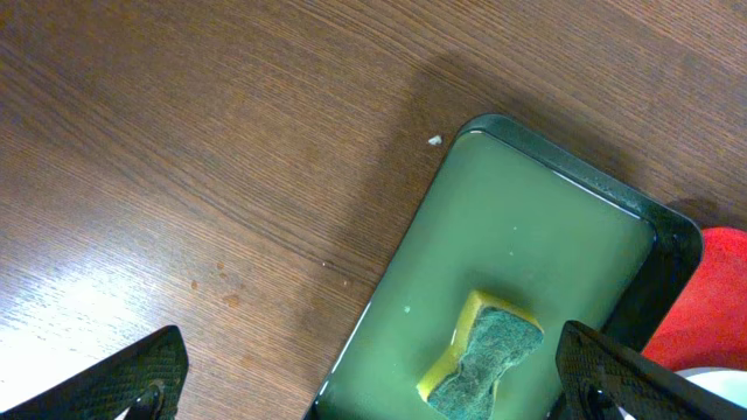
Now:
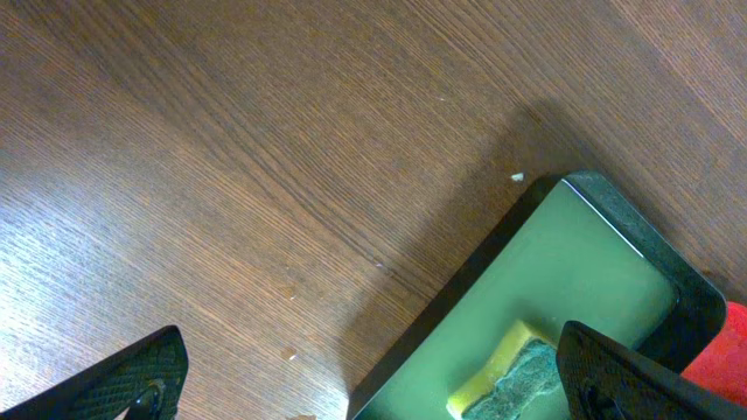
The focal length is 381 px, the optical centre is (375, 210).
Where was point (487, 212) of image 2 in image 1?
[412, 184]
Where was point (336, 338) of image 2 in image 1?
[289, 339]
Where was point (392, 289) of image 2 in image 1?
[333, 280]
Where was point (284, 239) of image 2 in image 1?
[215, 250]
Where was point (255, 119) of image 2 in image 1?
[162, 141]
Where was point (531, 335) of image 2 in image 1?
[483, 303]
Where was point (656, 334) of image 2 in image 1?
[639, 279]
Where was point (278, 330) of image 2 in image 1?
[231, 339]
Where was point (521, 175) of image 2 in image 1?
[438, 138]
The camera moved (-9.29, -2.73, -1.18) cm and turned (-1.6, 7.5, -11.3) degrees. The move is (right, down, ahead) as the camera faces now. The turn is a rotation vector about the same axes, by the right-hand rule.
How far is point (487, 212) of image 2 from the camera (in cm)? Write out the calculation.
Same point in image 1: (412, 184)
Lens distortion: small
With the camera's turn undone = (412, 184) rotated by (1.6, -7.5, 11.3) degrees = (368, 176)
Shift in x = 368 − 487 = -119 px
Pixels from centre = 368 − 375 = -7 px
Depth = (focal length × move right − pixels from centre × move ahead) / shift = (381 × (-9.29) − (-7) × (-1.18)) / (-119) = (-3539.49 − 8.26) / (-119) = -3547.75 / (-119) = 29.8 cm
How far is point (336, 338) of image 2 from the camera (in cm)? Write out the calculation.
Same point in image 1: (289, 339)
Lens distortion: small
With the camera's turn undone = (289, 339) rotated by (1.6, -7.5, 11.3) degrees = (212, 308)
Shift in x = 212 − 336 = -124 px
Pixels from centre = 212 − 375 = -163 px
Depth = (focal length × move right − pixels from centre × move ahead) / shift = (381 × (-9.29) − (-163) × (-1.18)) / (-124) = (-3539.49 − 192.34) / (-124) = -3731.83 / (-124) = 30.1 cm
